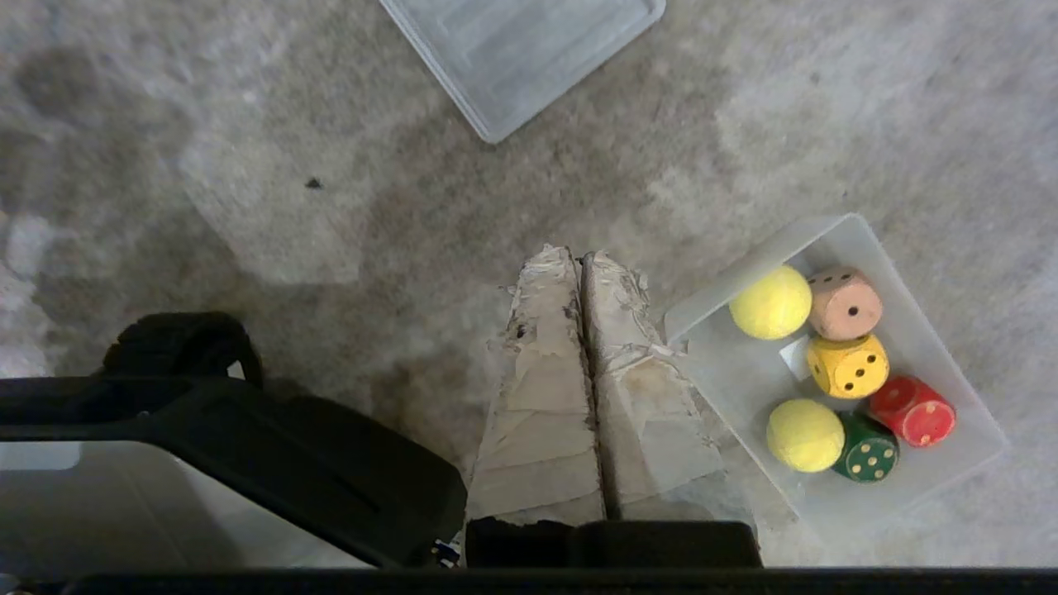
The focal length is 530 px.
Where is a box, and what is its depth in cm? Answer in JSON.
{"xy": [926, 480], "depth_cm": 46.0}
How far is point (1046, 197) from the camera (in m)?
0.447
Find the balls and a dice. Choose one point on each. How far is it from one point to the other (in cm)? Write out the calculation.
Balls: at (771, 303), depth ≈ 42.4 cm
Dice: at (848, 366), depth ≈ 44.2 cm
Gap in the image plane ≈ 9.1 cm
Depth gap = 44.2 - 42.4 = 1.8 cm
Distance = √(gap in the image plane² + depth gap²) = √(9.1² + 1.8²) = 9.3 cm
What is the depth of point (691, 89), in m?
0.435
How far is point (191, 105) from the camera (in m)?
0.458
